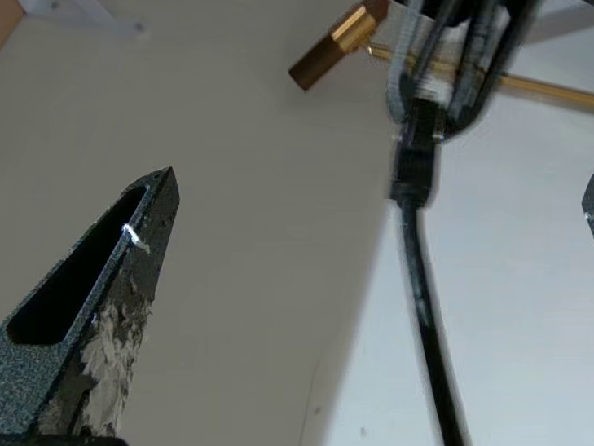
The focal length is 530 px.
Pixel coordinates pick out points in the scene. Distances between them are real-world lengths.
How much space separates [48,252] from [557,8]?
2.165 feet

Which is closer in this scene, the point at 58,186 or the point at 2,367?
the point at 2,367

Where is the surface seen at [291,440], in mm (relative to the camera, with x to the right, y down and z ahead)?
(-5, 196, 477)

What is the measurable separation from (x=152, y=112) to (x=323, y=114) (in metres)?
0.191

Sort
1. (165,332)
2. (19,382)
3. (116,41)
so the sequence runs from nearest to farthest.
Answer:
(19,382) < (165,332) < (116,41)

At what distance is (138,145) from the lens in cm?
58.2

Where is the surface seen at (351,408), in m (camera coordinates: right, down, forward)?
(0.051, 0.171, 0.486)

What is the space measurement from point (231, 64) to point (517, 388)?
468 millimetres

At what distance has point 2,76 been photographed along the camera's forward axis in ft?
1.990

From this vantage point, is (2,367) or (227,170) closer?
(2,367)

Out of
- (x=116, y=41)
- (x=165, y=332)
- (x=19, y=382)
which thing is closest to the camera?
(x=19, y=382)

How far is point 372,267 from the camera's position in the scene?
0.535 meters

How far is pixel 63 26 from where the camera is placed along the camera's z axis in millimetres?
636

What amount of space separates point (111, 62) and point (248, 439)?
1.444ft

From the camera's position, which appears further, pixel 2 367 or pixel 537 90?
pixel 537 90

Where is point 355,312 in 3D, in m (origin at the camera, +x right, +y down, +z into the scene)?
(0.058, 0.089, 0.518)

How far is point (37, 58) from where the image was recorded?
61.7 centimetres

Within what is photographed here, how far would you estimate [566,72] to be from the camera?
2.007 feet

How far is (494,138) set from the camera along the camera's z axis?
0.590m

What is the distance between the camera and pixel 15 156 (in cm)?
57.0

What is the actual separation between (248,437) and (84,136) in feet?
1.170

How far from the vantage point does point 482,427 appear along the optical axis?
18.78 inches

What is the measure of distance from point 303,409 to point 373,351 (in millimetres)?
84
